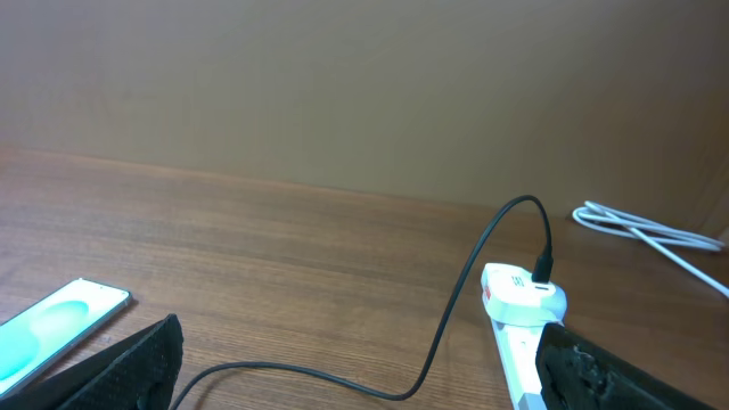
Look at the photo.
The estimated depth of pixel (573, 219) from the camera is 61.9 cm.
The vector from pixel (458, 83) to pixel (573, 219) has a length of 30.2 cm.
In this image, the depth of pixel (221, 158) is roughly 64.4 cm.
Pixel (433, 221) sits 56.1 cm from the camera.
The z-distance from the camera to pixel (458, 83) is 55.5 cm.
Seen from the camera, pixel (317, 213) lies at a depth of 54.8 cm.
